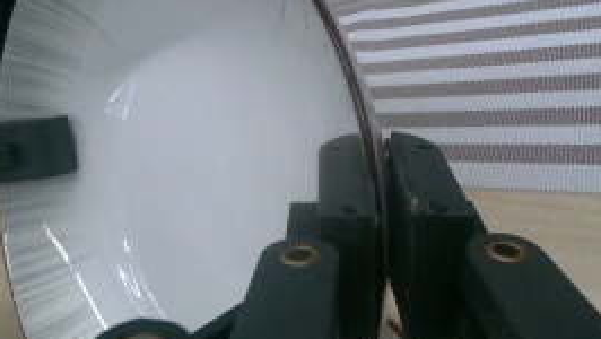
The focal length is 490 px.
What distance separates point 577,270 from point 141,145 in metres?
0.174

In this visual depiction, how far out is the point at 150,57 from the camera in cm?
18.0

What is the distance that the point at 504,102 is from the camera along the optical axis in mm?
248

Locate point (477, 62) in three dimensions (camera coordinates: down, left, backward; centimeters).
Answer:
(-6.2, -10.2, -27.4)

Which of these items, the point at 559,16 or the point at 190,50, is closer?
the point at 190,50

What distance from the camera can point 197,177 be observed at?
7.12 inches

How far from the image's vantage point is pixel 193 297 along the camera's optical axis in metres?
0.186

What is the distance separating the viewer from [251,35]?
0.148 metres

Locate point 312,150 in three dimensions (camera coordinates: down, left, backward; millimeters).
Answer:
(-6, -4, -143)

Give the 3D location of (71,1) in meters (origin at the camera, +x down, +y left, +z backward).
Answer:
(-0.060, 0.082, -0.177)

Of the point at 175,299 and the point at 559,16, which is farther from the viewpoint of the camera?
the point at 559,16

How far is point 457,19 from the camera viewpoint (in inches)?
12.06

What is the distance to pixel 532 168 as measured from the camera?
0.219 meters

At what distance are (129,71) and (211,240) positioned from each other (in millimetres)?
70

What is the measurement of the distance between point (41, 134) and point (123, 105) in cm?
3.3

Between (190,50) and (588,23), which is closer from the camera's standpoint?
(190,50)

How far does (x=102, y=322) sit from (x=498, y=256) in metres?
0.176

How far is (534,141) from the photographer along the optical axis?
0.226 meters

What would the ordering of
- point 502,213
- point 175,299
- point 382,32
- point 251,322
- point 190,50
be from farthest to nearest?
point 382,32, point 502,213, point 175,299, point 190,50, point 251,322

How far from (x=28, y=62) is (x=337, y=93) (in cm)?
13.3

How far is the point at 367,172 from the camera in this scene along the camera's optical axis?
0.292 feet

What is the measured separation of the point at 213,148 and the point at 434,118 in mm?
138

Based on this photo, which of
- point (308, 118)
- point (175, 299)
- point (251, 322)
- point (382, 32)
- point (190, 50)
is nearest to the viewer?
point (251, 322)
